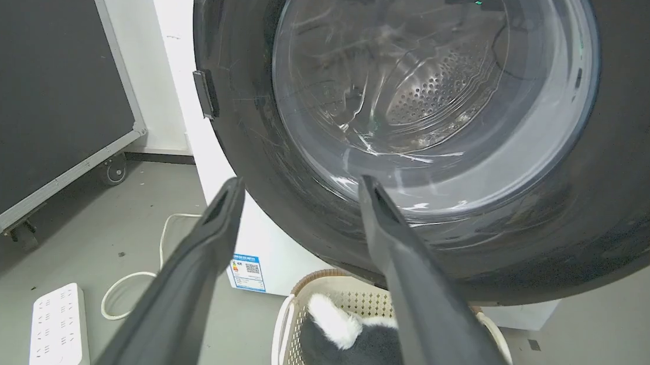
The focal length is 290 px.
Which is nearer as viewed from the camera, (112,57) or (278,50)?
(278,50)

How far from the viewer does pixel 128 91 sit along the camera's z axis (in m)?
1.008

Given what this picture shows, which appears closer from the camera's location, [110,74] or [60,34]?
[60,34]

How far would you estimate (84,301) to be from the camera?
640mm

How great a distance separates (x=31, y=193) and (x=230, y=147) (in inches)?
30.74

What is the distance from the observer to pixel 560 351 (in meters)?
0.533

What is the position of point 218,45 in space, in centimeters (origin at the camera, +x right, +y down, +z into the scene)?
(-12.4, -16.0, 31.7)

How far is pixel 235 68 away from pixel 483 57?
297mm

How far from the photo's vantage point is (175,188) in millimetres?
1026

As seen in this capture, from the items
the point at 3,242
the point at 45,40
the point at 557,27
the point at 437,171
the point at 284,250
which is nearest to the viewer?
the point at 557,27

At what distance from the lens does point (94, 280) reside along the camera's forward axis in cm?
69.3

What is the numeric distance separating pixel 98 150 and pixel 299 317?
3.056 feet

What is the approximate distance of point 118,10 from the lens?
0.865m

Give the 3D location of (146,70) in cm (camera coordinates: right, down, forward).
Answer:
(-65.0, -40.7, 97.3)

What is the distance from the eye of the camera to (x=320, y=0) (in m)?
0.315

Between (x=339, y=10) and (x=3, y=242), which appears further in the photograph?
(x=3, y=242)

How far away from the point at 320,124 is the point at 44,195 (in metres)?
0.898

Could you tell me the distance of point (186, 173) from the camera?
1.118 m

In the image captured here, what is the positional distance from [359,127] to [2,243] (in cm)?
118.4

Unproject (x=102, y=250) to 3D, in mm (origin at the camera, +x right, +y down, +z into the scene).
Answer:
(-639, 196, 782)

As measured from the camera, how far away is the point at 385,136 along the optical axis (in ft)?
1.343

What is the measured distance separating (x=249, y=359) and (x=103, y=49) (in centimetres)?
104.8

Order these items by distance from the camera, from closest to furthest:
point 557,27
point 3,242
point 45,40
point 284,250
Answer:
point 557,27 → point 284,250 → point 45,40 → point 3,242
